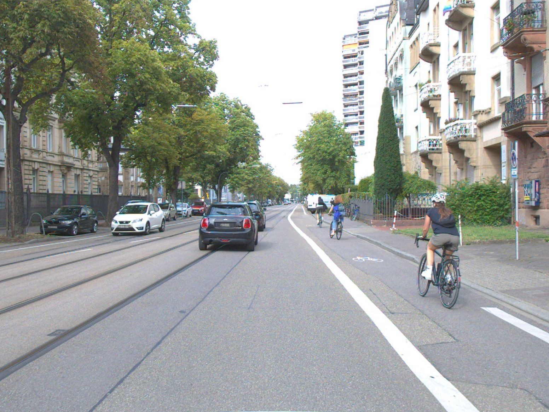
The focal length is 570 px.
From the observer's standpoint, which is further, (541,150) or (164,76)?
(164,76)

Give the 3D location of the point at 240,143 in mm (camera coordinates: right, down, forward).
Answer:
(-4828, -8312, 79699)

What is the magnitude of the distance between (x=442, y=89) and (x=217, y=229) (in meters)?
27.3

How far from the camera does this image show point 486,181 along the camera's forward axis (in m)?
27.0

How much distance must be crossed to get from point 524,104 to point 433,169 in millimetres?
18573

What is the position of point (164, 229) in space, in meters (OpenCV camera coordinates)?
(-5.60, 1.14, 28.81)

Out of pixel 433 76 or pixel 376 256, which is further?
pixel 433 76

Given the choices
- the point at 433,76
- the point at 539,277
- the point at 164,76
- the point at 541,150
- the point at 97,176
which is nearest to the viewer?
the point at 539,277

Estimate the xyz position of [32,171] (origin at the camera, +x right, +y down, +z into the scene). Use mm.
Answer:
(-19869, -2679, 46282)

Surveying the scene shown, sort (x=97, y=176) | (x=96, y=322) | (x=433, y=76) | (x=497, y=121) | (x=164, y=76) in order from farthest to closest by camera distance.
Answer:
(x=97, y=176) → (x=433, y=76) → (x=164, y=76) → (x=497, y=121) → (x=96, y=322)

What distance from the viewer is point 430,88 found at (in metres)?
39.4

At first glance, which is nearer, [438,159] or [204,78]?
[204,78]

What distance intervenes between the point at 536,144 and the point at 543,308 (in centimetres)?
1793

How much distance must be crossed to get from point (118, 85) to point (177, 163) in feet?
56.8

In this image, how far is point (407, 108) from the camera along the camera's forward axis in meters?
51.8

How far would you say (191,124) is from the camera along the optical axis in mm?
51492

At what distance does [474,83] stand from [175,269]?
2463 cm

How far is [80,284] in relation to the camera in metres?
10.2

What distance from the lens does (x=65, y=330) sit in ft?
21.2

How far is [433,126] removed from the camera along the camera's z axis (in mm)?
41808

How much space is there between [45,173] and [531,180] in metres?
38.9

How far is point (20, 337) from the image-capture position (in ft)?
20.2

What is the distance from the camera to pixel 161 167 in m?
51.4
